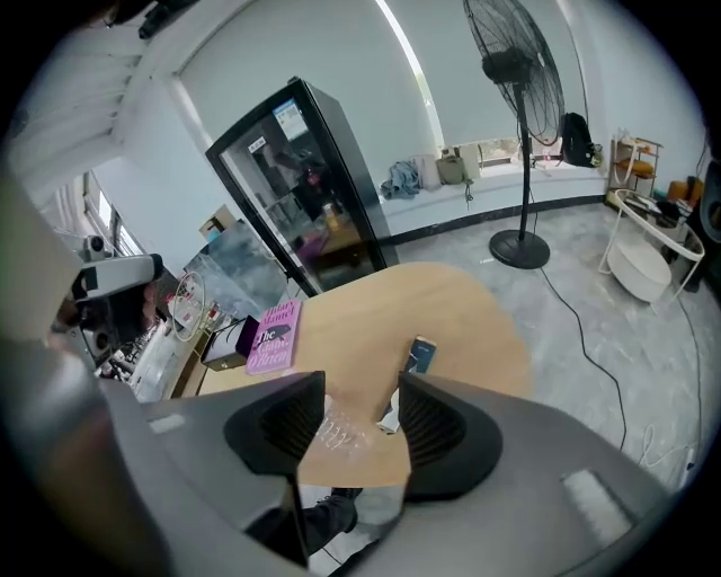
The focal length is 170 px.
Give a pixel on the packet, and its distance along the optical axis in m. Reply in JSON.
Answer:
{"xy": [420, 354], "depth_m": 0.276}

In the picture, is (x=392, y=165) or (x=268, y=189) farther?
(x=392, y=165)

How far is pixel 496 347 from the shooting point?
0.249 meters

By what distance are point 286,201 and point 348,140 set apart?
1.118 feet

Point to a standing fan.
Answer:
(518,67)

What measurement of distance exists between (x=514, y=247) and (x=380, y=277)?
102.6 cm

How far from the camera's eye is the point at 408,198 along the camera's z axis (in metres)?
1.152

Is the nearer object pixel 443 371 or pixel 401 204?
pixel 443 371

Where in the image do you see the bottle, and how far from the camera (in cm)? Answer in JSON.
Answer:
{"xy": [339, 433], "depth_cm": 25.3}

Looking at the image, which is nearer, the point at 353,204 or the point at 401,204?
the point at 353,204

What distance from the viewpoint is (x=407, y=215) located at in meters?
1.249

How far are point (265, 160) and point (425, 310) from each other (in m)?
0.624

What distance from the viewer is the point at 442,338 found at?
308 mm

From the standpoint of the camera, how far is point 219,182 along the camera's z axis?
1.077m

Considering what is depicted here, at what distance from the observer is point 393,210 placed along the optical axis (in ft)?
4.026

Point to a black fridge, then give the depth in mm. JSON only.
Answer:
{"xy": [304, 182], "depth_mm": 471}

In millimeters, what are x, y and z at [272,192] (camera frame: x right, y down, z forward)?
(-292, -324, 490)

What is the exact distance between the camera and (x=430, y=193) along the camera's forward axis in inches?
43.21

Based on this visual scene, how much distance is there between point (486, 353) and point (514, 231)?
123.8cm

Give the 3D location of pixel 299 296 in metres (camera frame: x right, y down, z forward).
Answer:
(-0.531, 0.073, 1.455)

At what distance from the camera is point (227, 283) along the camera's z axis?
3.828 ft
